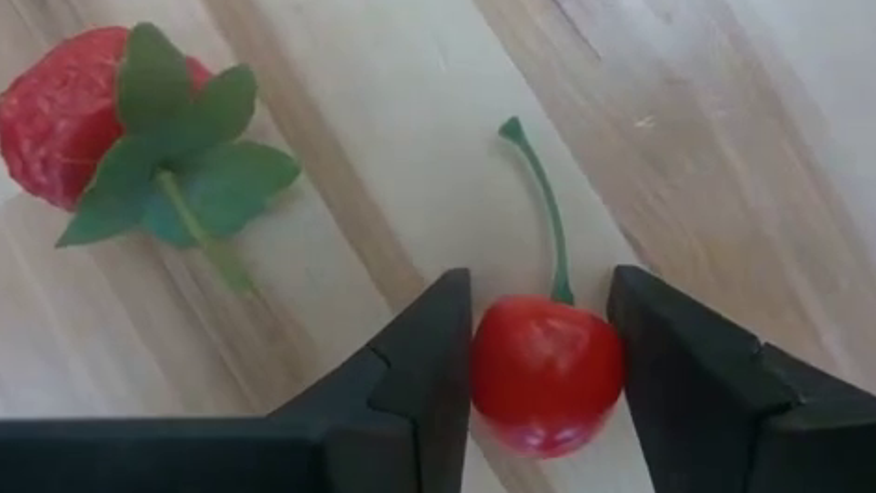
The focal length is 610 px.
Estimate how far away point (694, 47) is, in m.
0.112
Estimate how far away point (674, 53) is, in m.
0.113
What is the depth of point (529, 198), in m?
0.113
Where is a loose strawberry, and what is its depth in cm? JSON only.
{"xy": [77, 119], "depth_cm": 8.5}
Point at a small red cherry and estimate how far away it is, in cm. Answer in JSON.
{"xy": [544, 376], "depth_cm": 8.8}
